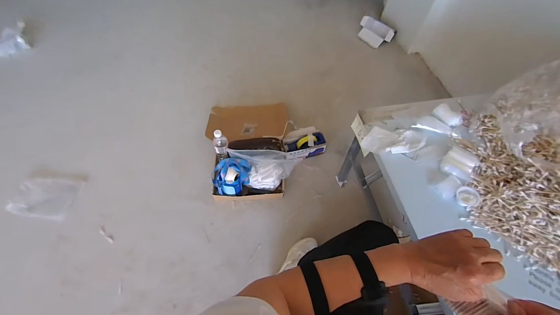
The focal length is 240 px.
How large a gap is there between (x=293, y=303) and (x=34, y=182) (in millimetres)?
1401

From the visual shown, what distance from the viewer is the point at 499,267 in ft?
1.020

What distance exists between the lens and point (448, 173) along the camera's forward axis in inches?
26.35

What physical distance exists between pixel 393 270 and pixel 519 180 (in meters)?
0.540

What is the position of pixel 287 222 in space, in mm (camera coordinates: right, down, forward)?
(30, 279, 1031)

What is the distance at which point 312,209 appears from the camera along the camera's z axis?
1.071 metres

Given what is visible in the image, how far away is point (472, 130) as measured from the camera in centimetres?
75.0

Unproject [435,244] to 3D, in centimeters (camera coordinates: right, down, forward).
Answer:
(21.8, 12.1, 33.9)

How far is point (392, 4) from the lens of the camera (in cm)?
165.1

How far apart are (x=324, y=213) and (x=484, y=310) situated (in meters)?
0.724

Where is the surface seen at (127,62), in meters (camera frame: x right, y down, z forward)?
(-0.966, -0.601, 1.532)

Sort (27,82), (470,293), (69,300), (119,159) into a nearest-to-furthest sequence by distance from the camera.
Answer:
(470,293)
(69,300)
(119,159)
(27,82)

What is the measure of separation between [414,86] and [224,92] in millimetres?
1137

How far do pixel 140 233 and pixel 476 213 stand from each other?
1158mm

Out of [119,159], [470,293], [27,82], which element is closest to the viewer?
[470,293]

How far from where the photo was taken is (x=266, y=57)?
1692 millimetres

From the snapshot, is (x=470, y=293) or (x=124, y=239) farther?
(x=124, y=239)

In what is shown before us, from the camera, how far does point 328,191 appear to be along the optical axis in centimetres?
114.4

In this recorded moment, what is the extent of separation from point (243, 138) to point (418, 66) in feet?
3.958

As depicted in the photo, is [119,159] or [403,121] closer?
[403,121]

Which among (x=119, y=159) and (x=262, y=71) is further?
(x=262, y=71)

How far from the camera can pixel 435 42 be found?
1.391 metres

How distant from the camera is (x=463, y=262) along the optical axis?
309mm
